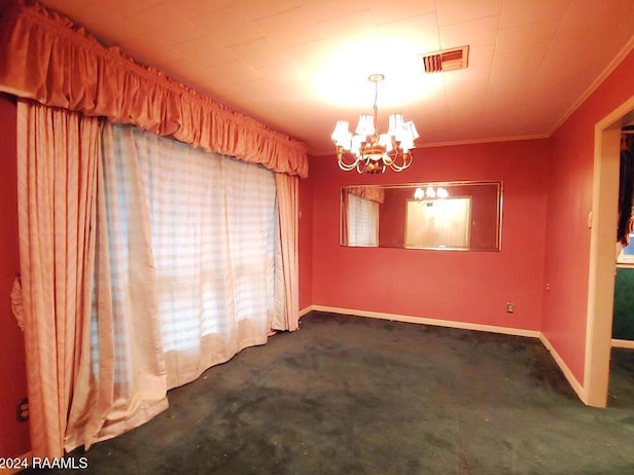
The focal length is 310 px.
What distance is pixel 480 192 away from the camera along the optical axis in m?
4.08

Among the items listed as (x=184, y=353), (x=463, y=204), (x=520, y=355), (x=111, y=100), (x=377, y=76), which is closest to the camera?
(x=111, y=100)

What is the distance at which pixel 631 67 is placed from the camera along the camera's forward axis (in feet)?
6.30

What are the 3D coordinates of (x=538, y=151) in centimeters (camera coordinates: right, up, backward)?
(268, 104, -382)

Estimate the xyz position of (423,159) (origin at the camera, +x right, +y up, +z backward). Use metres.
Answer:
(1.46, 1.06, -4.33)

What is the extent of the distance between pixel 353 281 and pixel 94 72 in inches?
151

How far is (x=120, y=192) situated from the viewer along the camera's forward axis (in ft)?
7.26

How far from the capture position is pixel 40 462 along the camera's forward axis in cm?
172

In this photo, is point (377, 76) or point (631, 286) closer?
point (377, 76)

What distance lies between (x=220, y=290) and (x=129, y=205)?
4.05ft

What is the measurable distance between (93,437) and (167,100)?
2287mm

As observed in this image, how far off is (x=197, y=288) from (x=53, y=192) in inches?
52.9

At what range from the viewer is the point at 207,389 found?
8.61 feet

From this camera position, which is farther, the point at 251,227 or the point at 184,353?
the point at 251,227

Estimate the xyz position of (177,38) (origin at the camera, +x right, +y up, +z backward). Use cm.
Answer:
(-84, 120, -189)

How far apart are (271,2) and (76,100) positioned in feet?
3.95

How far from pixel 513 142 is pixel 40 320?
4.80 meters

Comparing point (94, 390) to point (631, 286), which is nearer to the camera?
point (94, 390)

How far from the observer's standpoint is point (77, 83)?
176 cm

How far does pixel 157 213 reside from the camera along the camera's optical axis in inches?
99.0

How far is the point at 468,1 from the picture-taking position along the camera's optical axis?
1.56 metres

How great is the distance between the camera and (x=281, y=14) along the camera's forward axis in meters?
1.67

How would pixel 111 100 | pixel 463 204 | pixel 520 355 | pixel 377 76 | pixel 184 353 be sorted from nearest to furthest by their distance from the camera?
pixel 111 100 < pixel 377 76 < pixel 184 353 < pixel 520 355 < pixel 463 204
